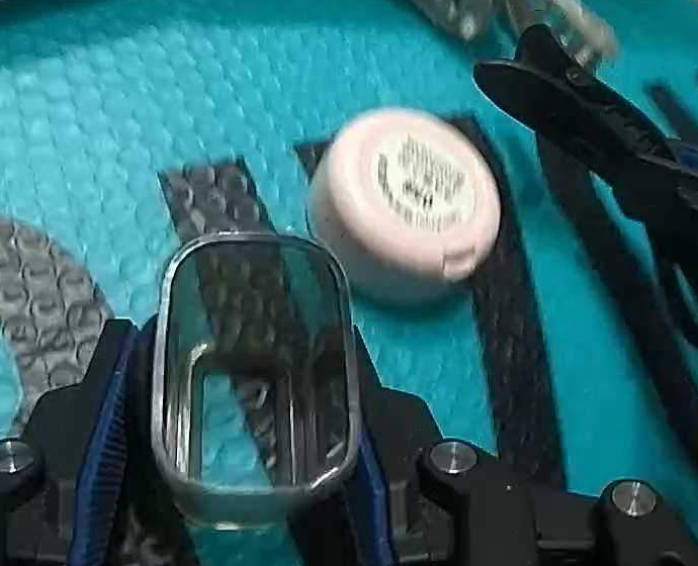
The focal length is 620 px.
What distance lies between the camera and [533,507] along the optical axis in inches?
3.07

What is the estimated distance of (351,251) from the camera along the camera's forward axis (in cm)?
14.8

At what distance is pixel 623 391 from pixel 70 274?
0.526 feet

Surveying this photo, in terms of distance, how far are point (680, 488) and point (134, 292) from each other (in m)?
0.173

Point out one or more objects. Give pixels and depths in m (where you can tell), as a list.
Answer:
- small clear smoky cap (254, 384)
- round pink compact (406, 207): 0.148 m

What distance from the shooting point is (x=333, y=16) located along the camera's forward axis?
7.94 inches

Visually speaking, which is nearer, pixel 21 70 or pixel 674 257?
pixel 21 70

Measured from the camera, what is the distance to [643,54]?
27.6 centimetres

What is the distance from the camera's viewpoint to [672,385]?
0.187 m

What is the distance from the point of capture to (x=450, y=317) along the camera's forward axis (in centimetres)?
16.6

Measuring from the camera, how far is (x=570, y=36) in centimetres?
21.0

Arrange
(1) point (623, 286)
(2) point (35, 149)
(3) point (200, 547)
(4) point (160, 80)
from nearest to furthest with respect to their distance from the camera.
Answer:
(3) point (200, 547)
(2) point (35, 149)
(4) point (160, 80)
(1) point (623, 286)

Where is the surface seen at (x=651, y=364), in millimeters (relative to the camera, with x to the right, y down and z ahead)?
(101, 30, 188)

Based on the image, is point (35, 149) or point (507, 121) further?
point (507, 121)

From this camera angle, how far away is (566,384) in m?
0.172

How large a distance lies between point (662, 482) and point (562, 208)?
96 mm

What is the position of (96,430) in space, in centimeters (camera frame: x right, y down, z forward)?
(-3.6, 2.3, 8.6)

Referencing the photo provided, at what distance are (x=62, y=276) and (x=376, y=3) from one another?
15.2 cm
